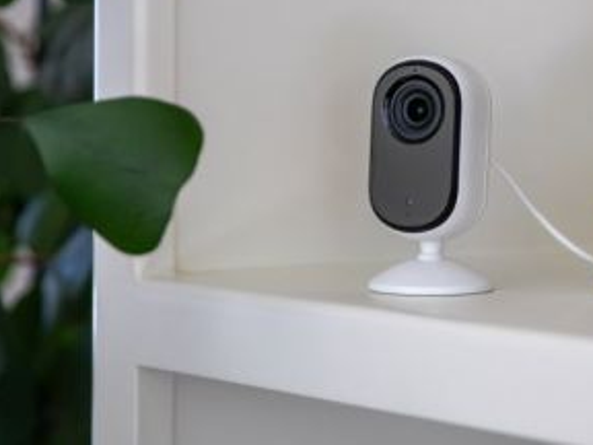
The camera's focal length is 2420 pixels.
Operator: The indoor security camera width?
Robot: 0.053 m
Operator: Sanity check: how long is the camera stand base really?
Robot: 0.055 m
Operator: Please tell me the depth of the camera stand base as seen from the camera.
Robot: 1.103 m
